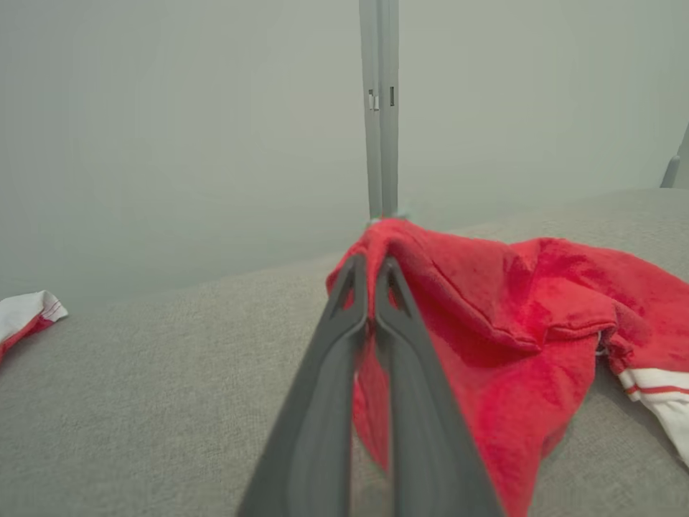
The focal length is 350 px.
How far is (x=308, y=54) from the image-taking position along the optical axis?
505mm

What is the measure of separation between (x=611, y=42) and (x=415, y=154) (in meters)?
0.49

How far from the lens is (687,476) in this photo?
174 millimetres

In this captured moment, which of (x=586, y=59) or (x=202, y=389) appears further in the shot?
(x=586, y=59)

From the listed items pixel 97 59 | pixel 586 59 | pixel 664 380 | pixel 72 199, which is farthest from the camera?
pixel 586 59

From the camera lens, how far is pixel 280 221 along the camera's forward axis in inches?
24.57

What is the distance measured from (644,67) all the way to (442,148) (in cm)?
54.4

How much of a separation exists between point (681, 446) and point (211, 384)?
292mm

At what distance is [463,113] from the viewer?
63.6cm

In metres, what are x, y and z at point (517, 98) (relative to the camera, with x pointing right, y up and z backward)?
(0.342, 0.317, -0.658)

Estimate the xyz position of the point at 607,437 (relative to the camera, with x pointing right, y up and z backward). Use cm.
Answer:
(15.6, -10.6, -19.7)

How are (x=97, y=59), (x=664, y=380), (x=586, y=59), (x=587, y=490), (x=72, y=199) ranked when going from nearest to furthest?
1. (x=587, y=490)
2. (x=664, y=380)
3. (x=97, y=59)
4. (x=72, y=199)
5. (x=586, y=59)

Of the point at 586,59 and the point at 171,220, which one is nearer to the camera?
the point at 171,220

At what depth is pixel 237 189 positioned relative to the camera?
571 millimetres

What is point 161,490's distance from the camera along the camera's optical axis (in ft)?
0.64

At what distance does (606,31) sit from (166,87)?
0.82 meters

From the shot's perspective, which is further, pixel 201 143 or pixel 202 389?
pixel 201 143

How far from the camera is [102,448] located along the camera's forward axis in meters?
0.22

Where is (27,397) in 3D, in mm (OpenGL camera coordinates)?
(-233, -103, -258)

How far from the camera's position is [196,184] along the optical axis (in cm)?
54.6

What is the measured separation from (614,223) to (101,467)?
53.8cm

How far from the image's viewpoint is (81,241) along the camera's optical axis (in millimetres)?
531

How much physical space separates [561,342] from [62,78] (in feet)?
1.97
